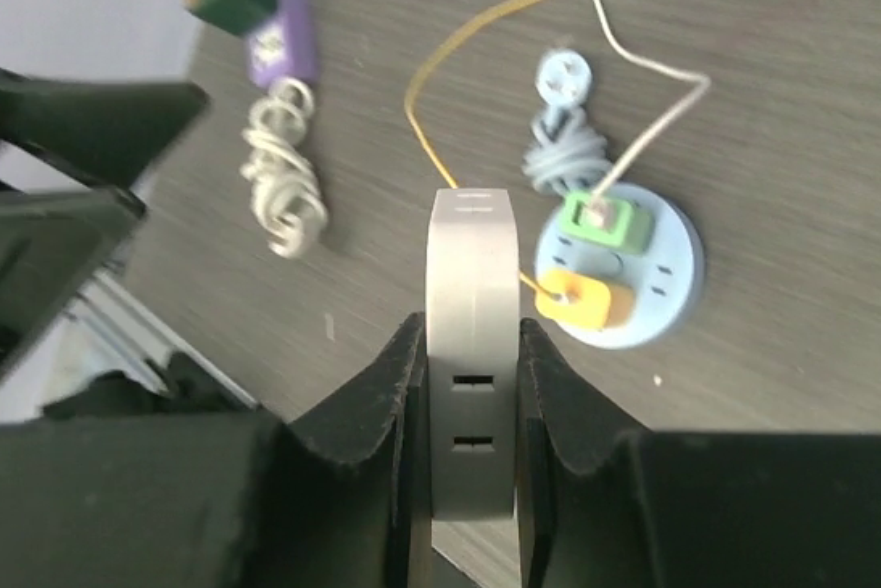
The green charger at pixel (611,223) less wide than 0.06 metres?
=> yes
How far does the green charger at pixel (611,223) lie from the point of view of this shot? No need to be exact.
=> 33 centimetres, roughly.
